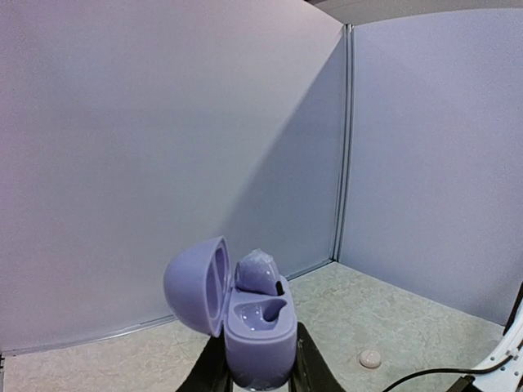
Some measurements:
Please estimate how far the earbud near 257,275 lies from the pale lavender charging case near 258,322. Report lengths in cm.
1.8 cm
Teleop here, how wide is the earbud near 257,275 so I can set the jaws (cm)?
1.4 cm
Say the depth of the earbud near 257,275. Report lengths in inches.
3.5 in
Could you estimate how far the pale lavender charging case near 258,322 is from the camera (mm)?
73 mm
